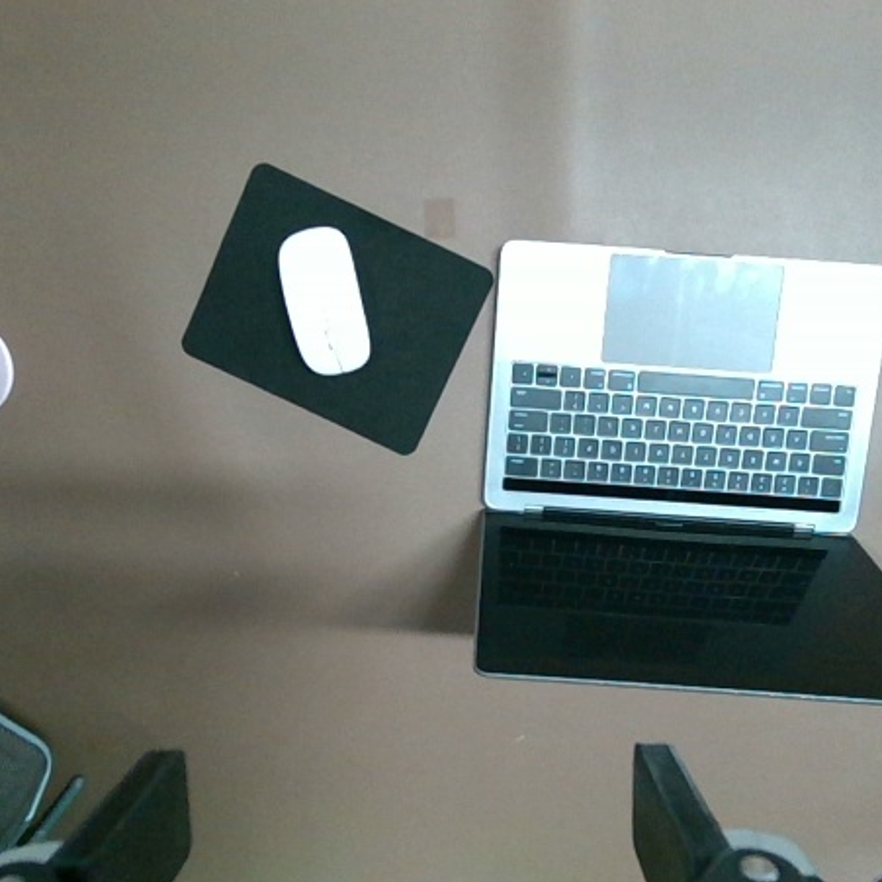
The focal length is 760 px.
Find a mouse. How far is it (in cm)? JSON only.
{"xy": [313, 255], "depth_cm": 57.9}
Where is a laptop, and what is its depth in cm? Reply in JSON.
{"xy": [679, 429], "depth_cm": 60.4}
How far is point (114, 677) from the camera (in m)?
0.66
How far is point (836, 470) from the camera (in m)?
0.61
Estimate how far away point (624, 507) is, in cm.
61.6
